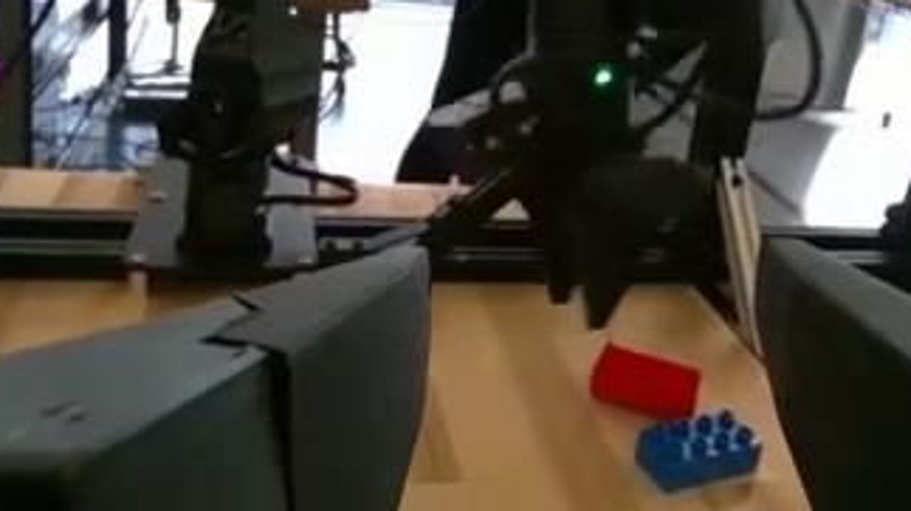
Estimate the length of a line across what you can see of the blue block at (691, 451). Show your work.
True size ≈ 6.9 cm
Opposite edges: (637, 464), (758, 437)
Size in the image = √((758 - 637)² + (464 - 437)²) = 124 px
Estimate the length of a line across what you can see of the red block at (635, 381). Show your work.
True size ≈ 6.5 cm
Opposite edges: (593, 369), (698, 400)
Size in the image = √((698 - 593)² + (400 - 369)²) = 109 px
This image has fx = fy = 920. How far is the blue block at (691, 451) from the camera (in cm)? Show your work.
Depth = focal length · true size / size in the image = 920 · 6.9 / 124 = 51.2 cm
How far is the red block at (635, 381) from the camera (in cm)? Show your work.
Depth = focal length · true size / size in the image = 920 · 6.5 / 109 = 54.9 cm
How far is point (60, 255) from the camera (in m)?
0.60
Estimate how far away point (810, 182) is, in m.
3.41
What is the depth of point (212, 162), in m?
0.62
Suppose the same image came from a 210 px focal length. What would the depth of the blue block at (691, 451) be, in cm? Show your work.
Depth = focal length · true size / size in the image = 210 · 6.9 / 124 = 11.7 cm
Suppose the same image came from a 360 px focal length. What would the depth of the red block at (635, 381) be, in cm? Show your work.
Depth = focal length · true size / size in the image = 360 · 6.5 / 109 = 21.5 cm
